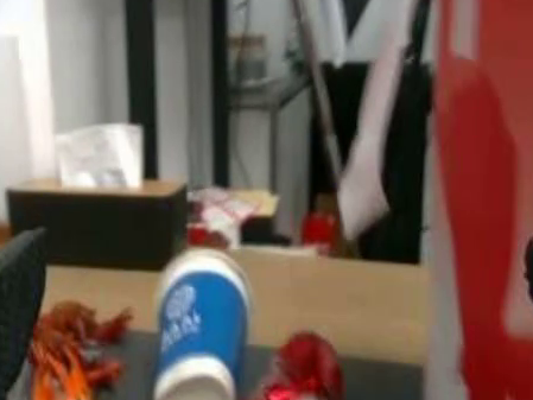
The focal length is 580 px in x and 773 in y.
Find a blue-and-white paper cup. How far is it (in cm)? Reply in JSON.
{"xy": [203, 296], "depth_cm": 48.1}
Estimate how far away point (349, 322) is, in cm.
62.4
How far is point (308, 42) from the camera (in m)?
2.564
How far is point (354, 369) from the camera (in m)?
0.538
